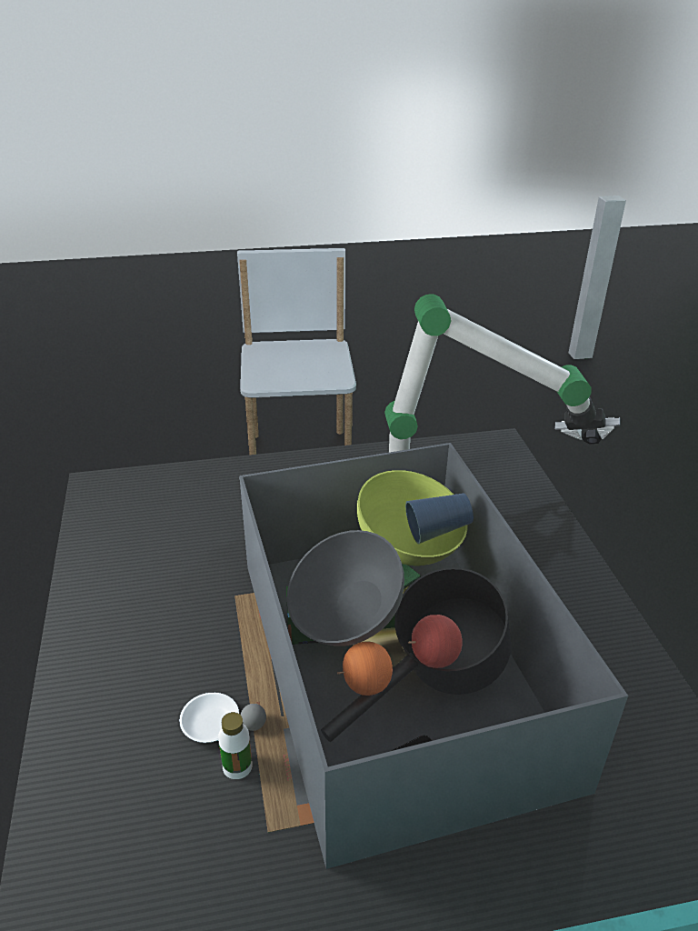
depth of the ball at 254,716
[1] 0.71 metres
[2] 1.17 metres
[3] 3.15 metres
[4] 1.92 metres
-> 2
Need depth of the bowl at 393,517 from the camera.
[1] 1.41 metres
[2] 2.99 metres
-> 1
Range to the surface at 311,440?
[1] 0.94 metres
[2] 3.46 metres
[3] 1.80 metres
-> 2
Is the surface at 439,475 set back farther from the camera than the pot at 474,624?
[1] No
[2] Yes
-> 2
What's the depth of the surface at 435,804 in this frame?
[1] 0.65 metres
[2] 1.01 metres
-> 2
Report the depth value at the surface at 673,477.
[1] 3.25 metres
[2] 1.88 metres
-> 1
Quick check: how far is the bowl at 393,517 from the pot at 474,624?
[1] 1.12 metres
[2] 2.32 metres
[3] 0.26 metres
[4] 0.54 metres
-> 3
Which of the surface at 534,709 or the surface at 458,805 is the shorter distance from the camera?
[1] the surface at 534,709
[2] the surface at 458,805
-> 2
